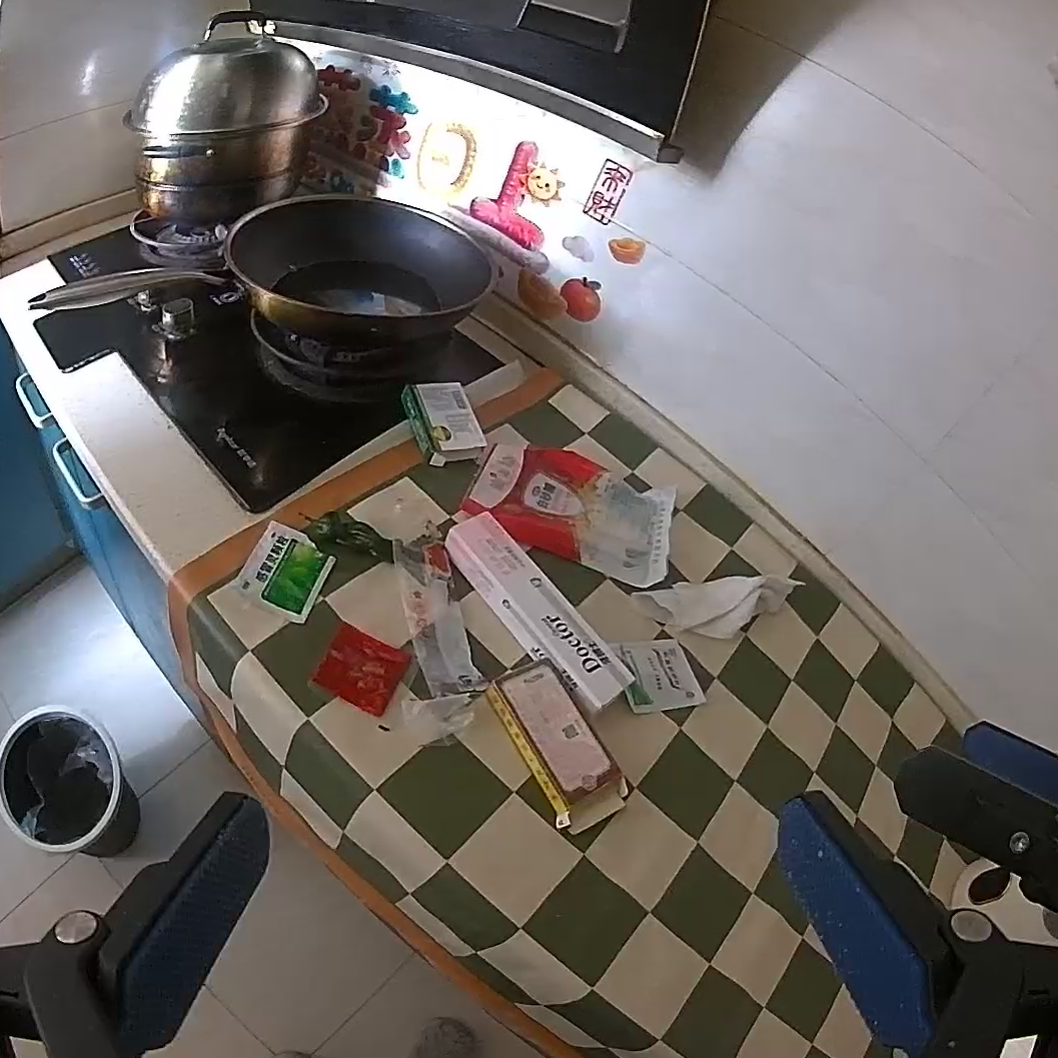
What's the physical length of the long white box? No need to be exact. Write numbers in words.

Eight inches.

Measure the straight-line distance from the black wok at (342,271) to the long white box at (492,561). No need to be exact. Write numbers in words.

Eighteen inches.

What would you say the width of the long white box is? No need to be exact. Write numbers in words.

Two inches.

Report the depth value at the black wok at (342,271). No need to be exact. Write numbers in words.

Twenty-six inches.

